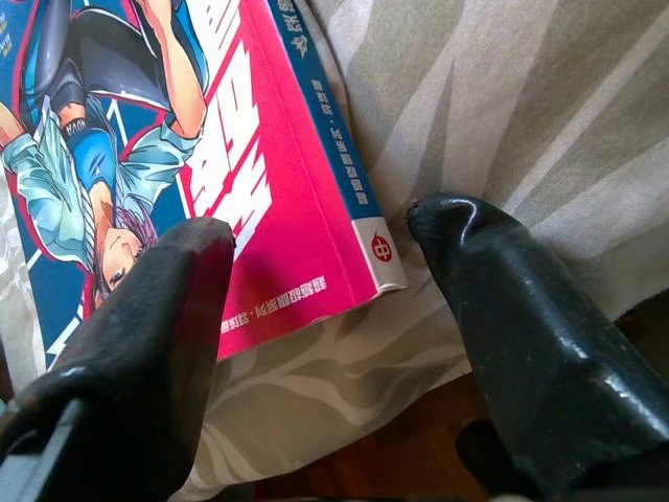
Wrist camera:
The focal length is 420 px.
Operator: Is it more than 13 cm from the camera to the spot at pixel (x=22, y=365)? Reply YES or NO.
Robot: YES
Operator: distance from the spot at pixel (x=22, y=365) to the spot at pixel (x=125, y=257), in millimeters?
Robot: approx 117 mm
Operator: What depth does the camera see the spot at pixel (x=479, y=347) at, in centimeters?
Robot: About 8.1 cm.
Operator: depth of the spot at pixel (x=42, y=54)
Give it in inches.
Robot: I'd say 6.8 in.
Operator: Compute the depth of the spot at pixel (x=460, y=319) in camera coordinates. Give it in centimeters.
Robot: It's 8.8 cm away.
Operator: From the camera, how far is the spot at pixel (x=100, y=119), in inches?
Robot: The camera is 6.1 in from the spot at pixel (x=100, y=119).
